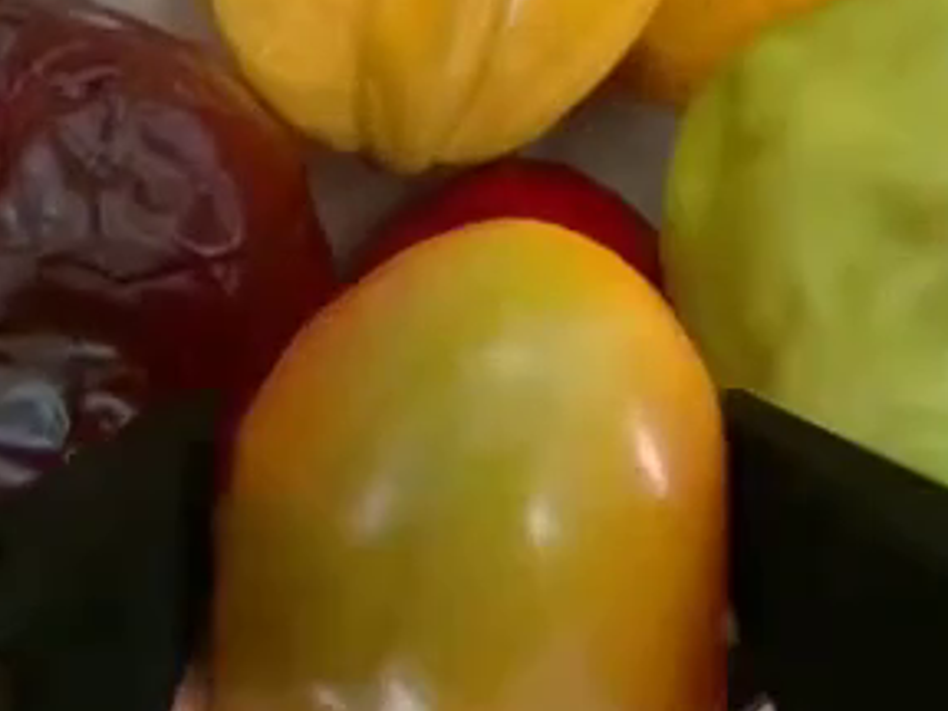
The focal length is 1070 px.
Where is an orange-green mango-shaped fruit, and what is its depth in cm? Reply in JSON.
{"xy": [465, 538], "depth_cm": 8.3}
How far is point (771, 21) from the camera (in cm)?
15.0
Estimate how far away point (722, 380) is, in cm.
13.4
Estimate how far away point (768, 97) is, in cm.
13.1
